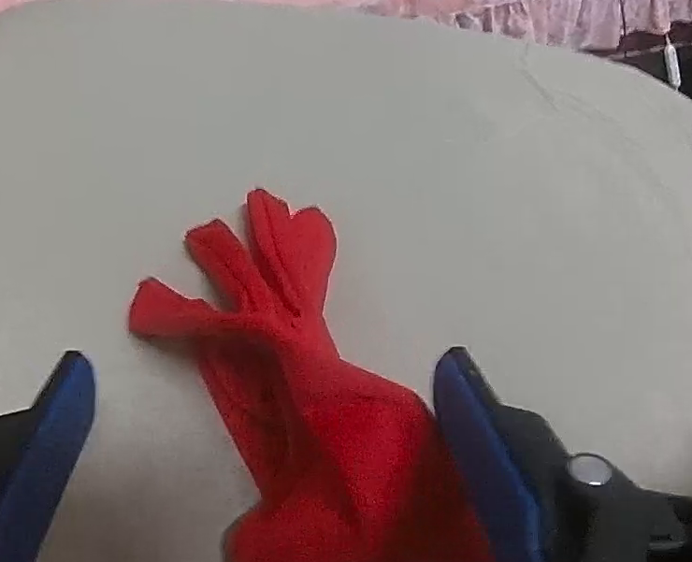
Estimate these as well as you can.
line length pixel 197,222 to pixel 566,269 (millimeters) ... 162
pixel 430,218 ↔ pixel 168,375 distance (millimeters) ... 135
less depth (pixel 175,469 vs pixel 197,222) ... pixel 175,469
